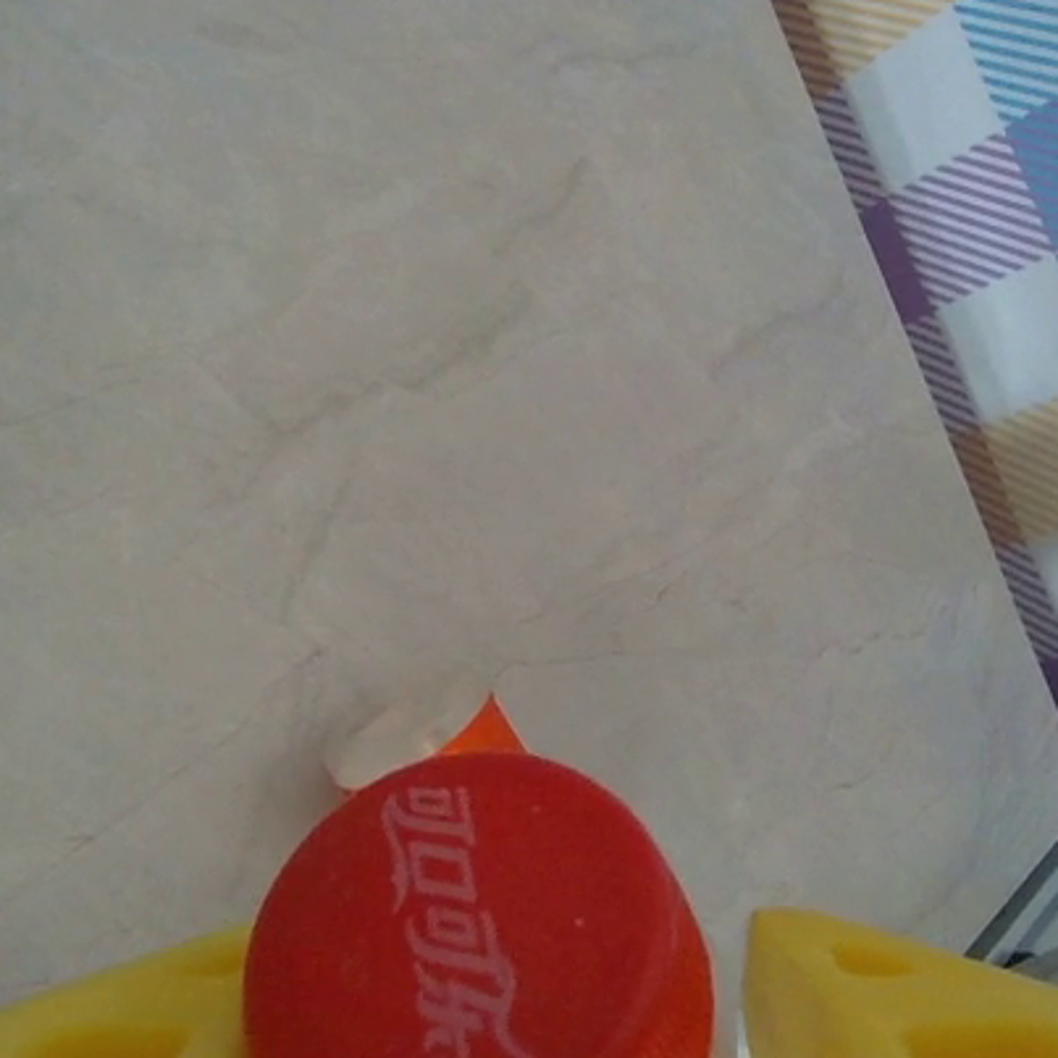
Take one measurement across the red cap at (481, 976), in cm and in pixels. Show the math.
Physical span ≈ 3.3 cm
Edges: (245, 976), (710, 976)
Span in pixels = 710 - 245 = 465 px
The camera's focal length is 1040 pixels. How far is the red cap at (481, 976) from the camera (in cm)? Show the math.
Distance from the camera = focal length * physical span / span in pixels = 1040 * 3.3 / 465 = 7.4 cm
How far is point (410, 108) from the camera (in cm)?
45.1
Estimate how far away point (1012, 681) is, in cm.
64.6
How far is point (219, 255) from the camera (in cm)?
37.6
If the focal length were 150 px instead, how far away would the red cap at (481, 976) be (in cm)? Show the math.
Distance from the camera = focal length * physical span / span in pixels = 150 * 3.3 / 465 = 1.1 cm
